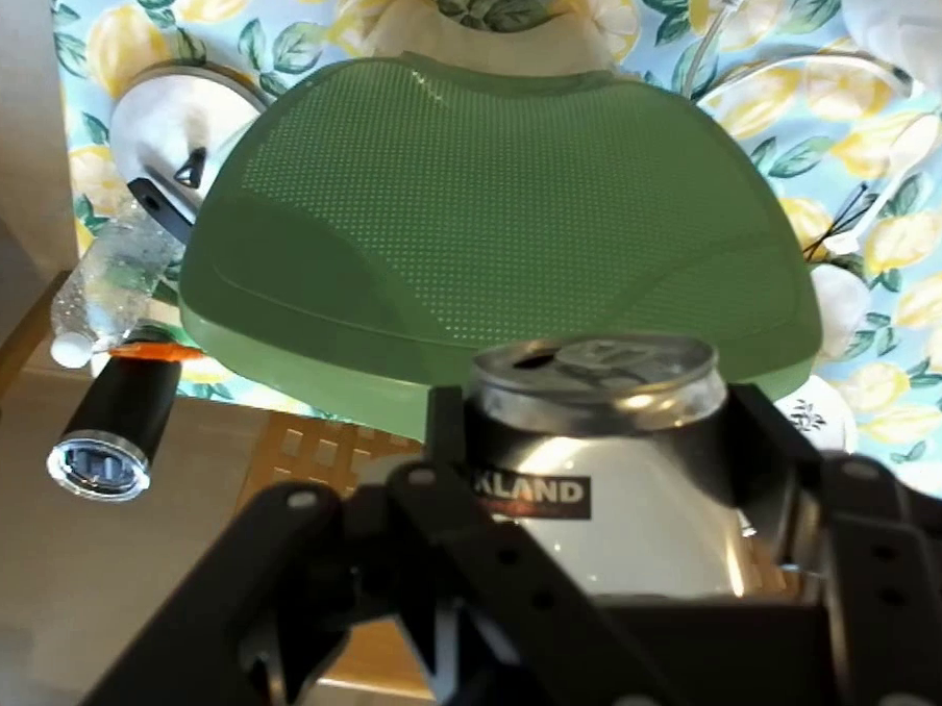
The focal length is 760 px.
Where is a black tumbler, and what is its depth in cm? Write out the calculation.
Position in the image: (99, 462)
Edge pixels: (90, 499), (131, 358)
Span in the image = sqrt((131 - 90)^2 + (499 - 358)^2) = 147 px
Physical span: about 14.6 cm
Distance from the camera = focal length * physical span / span in the image = 760 * 14.6 / 147 = 75.5 cm
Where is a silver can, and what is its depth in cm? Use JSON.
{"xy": [594, 423], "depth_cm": 13.7}
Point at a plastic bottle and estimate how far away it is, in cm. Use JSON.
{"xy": [103, 296], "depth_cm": 65.0}
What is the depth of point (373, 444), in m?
1.150
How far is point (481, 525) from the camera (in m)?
0.105
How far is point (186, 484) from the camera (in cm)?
173.5
